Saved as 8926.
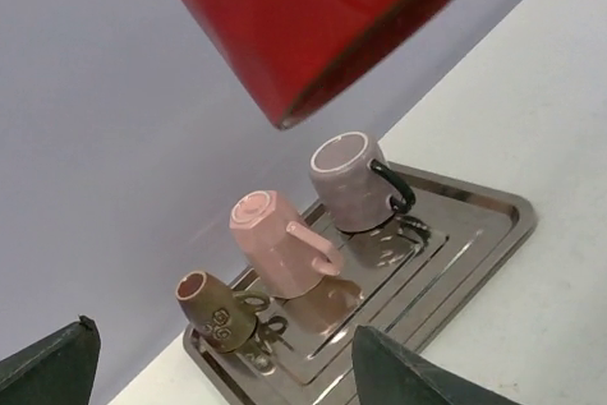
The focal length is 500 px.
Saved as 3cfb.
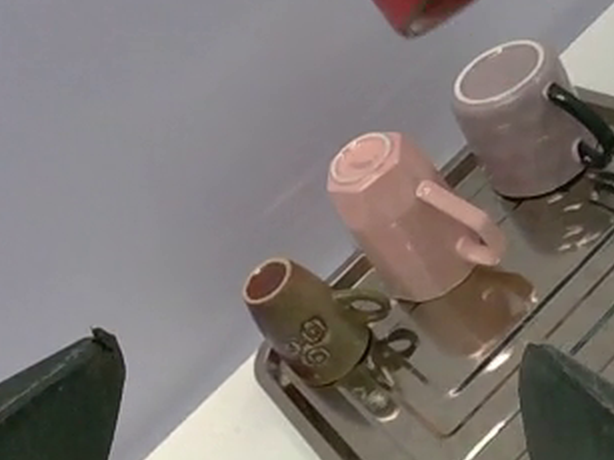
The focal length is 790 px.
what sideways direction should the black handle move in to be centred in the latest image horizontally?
left
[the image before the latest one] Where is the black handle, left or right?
right
